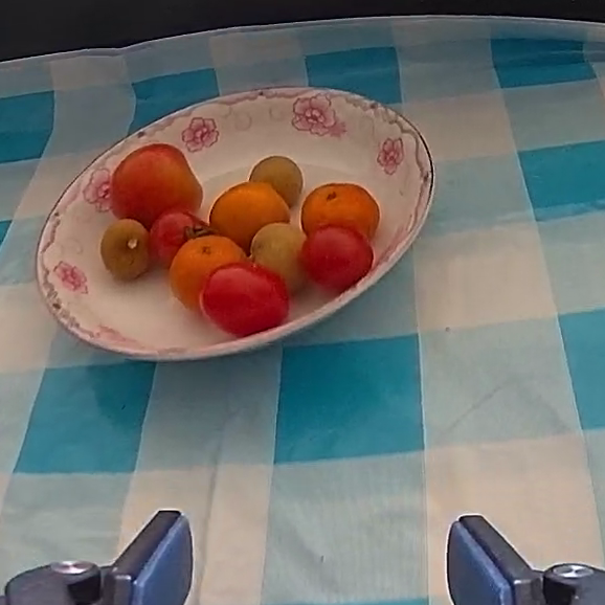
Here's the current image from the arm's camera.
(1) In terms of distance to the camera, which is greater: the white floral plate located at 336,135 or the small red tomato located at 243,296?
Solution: the white floral plate
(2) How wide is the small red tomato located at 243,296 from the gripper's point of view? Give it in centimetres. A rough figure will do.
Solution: roughly 3 cm
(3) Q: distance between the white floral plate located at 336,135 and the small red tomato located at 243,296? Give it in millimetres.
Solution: roughly 132 mm
